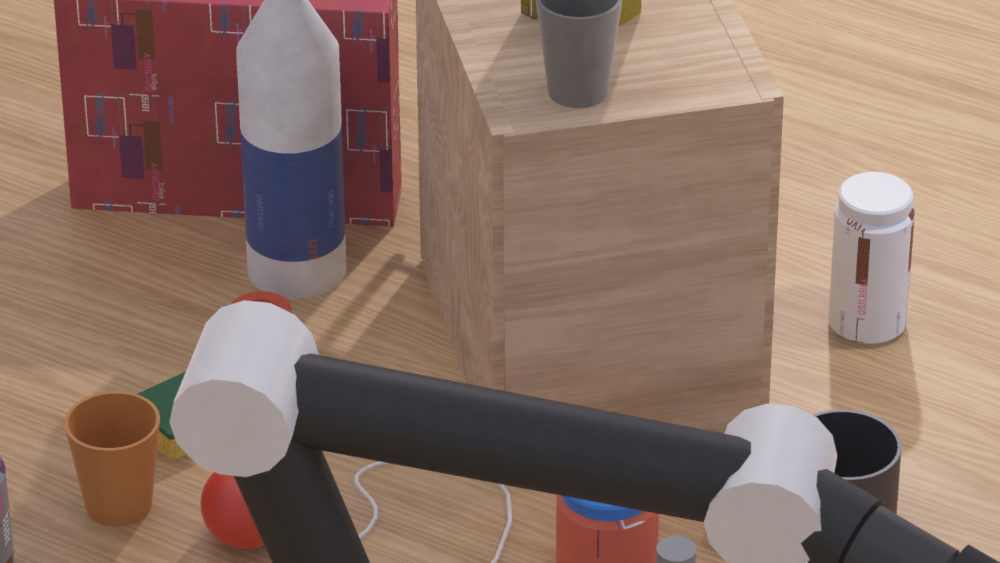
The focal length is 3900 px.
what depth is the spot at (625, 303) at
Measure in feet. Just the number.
10.4

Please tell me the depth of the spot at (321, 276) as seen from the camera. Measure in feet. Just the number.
11.3

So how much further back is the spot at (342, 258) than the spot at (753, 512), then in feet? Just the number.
2.6

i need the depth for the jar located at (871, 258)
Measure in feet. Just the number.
10.9

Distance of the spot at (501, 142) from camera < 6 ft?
no

